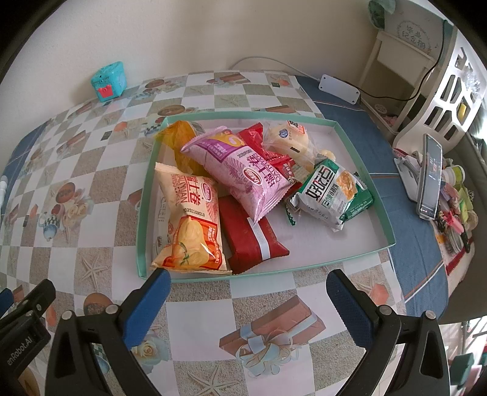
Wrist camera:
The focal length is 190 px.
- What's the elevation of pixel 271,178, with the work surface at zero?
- 59 mm
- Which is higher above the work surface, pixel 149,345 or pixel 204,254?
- Pixel 204,254
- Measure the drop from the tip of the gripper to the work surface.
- 56 mm
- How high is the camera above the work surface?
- 187 mm
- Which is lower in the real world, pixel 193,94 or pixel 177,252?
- Pixel 193,94
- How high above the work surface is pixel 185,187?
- 64 mm
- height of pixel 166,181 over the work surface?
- 63 mm
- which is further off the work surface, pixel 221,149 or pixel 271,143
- Pixel 221,149
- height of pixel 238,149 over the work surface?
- 69 mm
